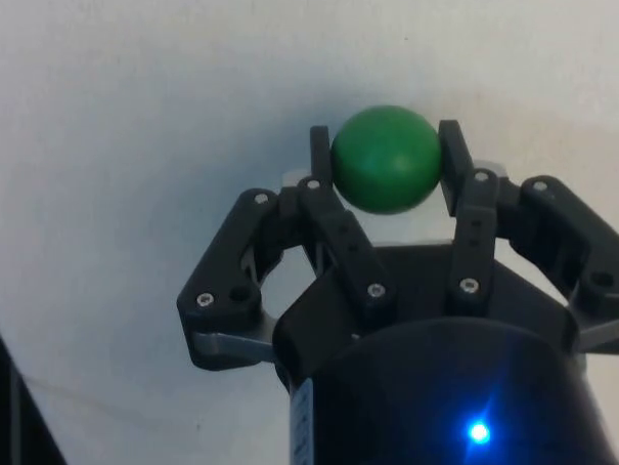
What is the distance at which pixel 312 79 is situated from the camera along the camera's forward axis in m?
0.29

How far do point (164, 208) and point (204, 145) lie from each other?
50 mm

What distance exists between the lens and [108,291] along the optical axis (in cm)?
39.2

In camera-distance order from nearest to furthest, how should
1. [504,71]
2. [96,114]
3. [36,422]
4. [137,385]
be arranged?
[504,71], [96,114], [137,385], [36,422]

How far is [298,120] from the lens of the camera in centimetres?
30.6

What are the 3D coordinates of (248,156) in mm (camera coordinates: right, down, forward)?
(-32, -39, 321)

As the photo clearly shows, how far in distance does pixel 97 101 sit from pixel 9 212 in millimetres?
97

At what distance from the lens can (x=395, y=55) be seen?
0.28 meters

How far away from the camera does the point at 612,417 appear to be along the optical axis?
444 mm

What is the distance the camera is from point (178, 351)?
1.400 ft

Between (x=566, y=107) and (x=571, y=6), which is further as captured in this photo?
(x=566, y=107)

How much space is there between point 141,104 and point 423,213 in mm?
156

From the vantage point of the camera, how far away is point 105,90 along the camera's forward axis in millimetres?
302

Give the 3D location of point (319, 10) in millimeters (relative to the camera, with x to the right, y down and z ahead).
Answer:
(4, -96, 271)

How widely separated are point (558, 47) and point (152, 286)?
0.26 metres

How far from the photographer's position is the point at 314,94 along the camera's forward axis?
0.30 m

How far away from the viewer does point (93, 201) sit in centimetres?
34.6

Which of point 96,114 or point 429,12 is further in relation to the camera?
point 96,114

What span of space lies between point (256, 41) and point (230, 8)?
18mm

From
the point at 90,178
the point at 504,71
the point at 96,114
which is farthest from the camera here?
the point at 90,178

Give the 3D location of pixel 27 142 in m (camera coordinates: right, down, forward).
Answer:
(-0.145, -0.046, 0.324)

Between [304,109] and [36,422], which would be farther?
[36,422]
